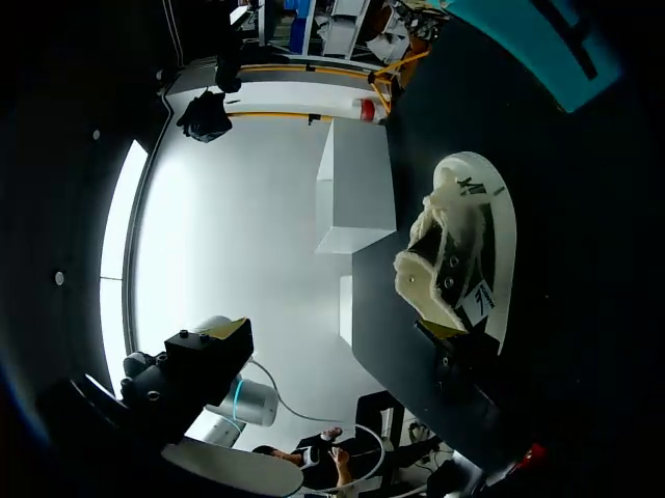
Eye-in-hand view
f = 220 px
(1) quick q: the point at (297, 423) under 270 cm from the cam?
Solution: yes
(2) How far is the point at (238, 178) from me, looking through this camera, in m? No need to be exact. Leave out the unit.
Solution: 1.71
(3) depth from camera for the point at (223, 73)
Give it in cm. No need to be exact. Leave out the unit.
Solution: 127
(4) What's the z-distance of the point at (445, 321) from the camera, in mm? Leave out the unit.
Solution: 199
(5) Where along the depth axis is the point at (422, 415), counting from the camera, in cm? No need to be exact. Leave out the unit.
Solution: 28
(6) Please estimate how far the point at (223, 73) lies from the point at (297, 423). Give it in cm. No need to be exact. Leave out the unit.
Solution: 312
